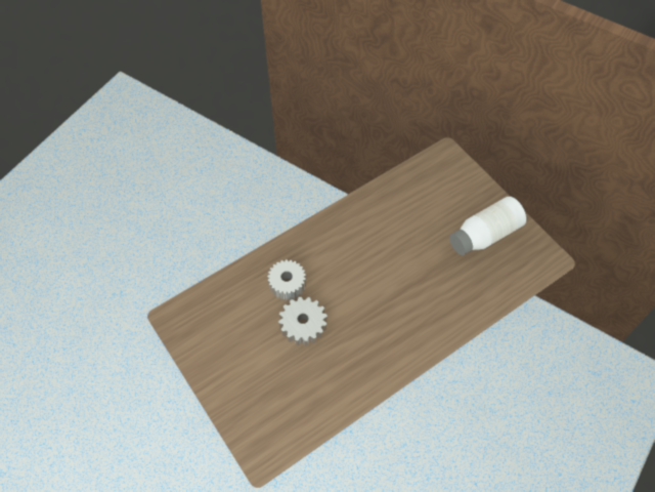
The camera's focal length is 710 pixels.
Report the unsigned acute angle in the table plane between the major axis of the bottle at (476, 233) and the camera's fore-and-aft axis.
~58 deg.
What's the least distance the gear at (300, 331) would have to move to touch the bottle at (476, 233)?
~18 cm.
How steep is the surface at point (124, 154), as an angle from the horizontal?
~0 deg.
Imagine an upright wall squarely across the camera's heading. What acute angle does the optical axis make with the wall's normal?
~60 deg.
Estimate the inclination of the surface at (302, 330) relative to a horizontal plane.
~0 deg.
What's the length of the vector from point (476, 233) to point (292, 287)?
~24 cm.
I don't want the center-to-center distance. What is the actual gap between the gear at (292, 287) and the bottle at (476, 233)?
~19 cm.
